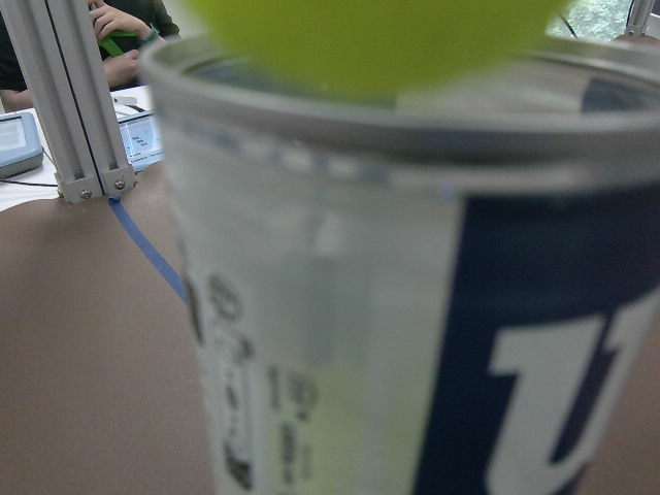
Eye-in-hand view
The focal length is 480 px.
**Question:** Tell me the distance from the viewpoint to point (x=96, y=350).
**Answer:** Approx. 12.4 inches

**Question:** I'd like to know the distance between point (x=439, y=292) and point (x=290, y=14).
**Answer:** Approx. 3.8 inches

**Question:** What distance is point (x=290, y=14) from the camera at?
**Answer:** Approx. 5.9 inches

**Question:** Which is nearer in depth, point (x=624, y=432) or point (x=5, y=341)?
**Answer:** Point (x=624, y=432)

**Question:** I need to know if point (x=365, y=314) is closer than 7.6 inches to the camera.
**Answer:** Yes

